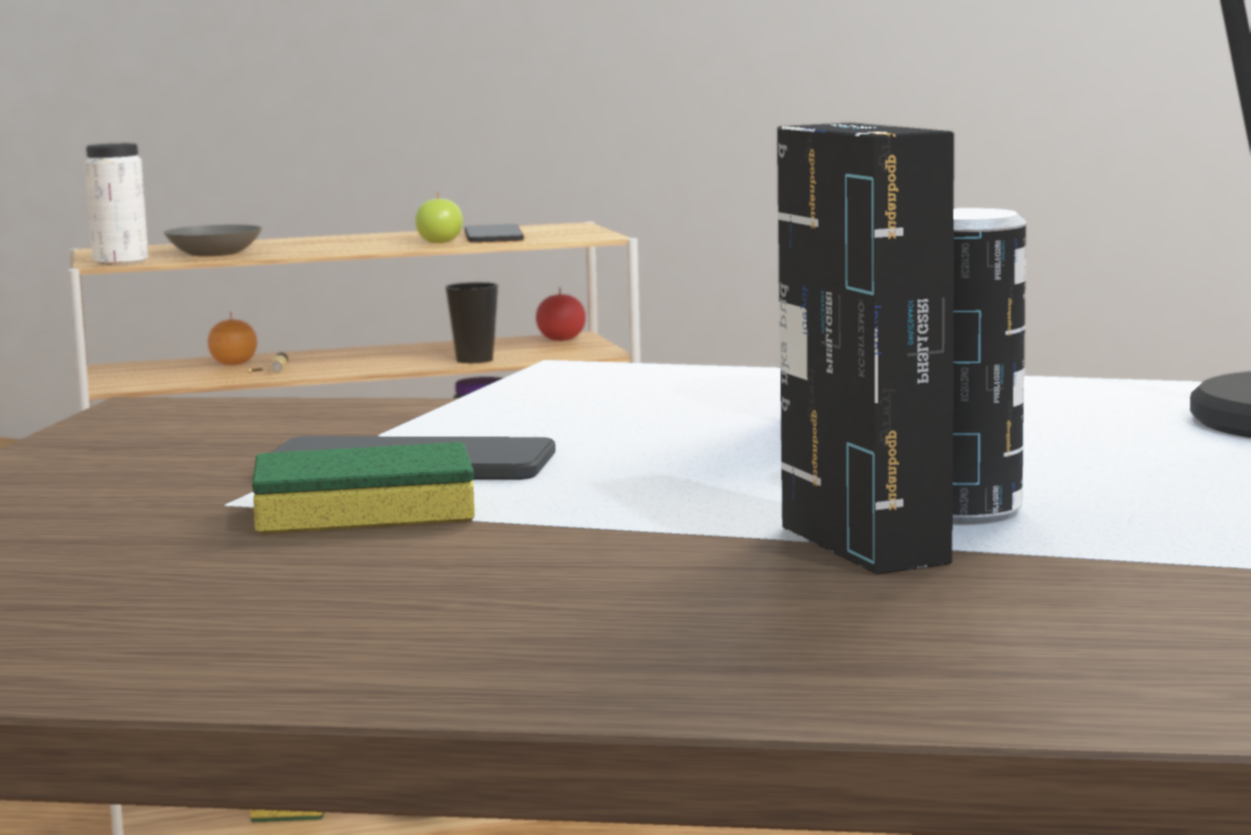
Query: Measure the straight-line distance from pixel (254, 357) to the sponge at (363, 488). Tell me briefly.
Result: 1937 millimeters
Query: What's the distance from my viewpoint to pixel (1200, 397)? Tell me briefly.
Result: About 1094 millimeters from the camera.
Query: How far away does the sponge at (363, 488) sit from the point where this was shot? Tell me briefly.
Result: 922 millimeters or so.
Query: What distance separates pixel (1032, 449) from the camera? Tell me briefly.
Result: Roughly 1051 millimeters from the viewpoint.
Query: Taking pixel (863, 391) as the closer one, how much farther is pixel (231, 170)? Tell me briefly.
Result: About 4168 millimeters further away.
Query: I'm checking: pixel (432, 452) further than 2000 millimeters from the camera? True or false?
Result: False
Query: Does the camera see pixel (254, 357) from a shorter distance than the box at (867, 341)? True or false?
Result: False
